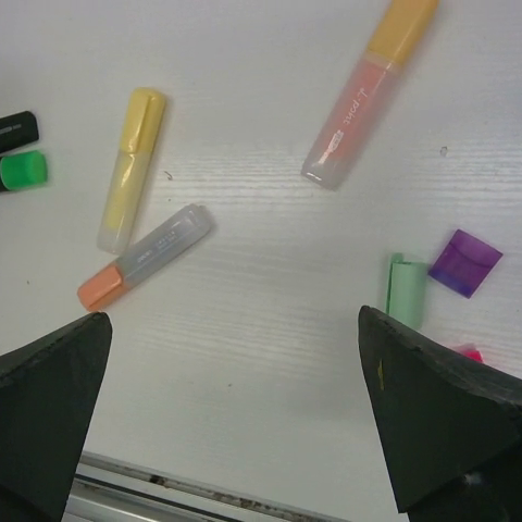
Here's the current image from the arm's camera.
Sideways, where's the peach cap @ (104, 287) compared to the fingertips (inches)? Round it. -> left 4 in
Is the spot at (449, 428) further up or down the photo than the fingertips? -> down
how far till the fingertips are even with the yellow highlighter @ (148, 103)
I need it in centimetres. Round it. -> 19 cm
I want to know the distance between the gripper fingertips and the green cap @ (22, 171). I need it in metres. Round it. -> 0.26 m
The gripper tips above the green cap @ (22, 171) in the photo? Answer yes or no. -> no
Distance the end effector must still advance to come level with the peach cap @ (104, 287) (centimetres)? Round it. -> 11 cm
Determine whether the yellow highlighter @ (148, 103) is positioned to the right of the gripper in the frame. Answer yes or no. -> no
